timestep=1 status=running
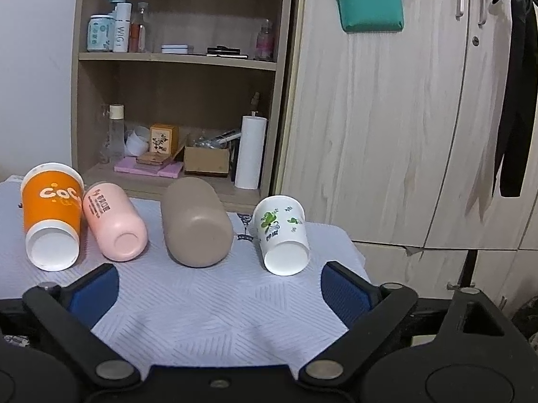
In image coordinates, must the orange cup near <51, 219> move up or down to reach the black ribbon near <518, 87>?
Up.
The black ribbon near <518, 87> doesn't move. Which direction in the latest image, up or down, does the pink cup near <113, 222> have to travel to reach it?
Up.
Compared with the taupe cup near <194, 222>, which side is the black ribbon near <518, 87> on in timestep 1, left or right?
Right.
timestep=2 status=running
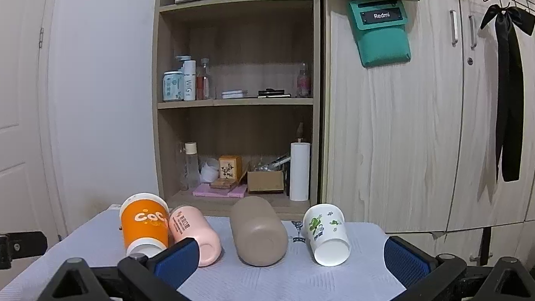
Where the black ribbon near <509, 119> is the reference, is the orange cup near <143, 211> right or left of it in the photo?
Left.
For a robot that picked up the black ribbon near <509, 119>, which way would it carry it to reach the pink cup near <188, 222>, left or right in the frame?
Left.
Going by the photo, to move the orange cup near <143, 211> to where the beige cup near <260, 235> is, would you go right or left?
Right.
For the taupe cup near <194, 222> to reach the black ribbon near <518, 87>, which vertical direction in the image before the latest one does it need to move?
Up.
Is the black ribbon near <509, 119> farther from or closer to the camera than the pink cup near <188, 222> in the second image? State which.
Farther.
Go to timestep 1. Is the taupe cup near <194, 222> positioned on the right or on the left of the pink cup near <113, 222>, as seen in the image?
Right.
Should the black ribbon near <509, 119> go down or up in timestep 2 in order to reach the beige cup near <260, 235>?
Down.
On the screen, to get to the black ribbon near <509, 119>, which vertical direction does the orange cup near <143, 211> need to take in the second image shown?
Up.
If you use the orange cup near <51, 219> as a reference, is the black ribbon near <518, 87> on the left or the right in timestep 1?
Right.
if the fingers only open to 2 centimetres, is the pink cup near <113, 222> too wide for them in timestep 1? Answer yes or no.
Yes.
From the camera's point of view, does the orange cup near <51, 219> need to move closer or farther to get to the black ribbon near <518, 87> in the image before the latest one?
Farther.
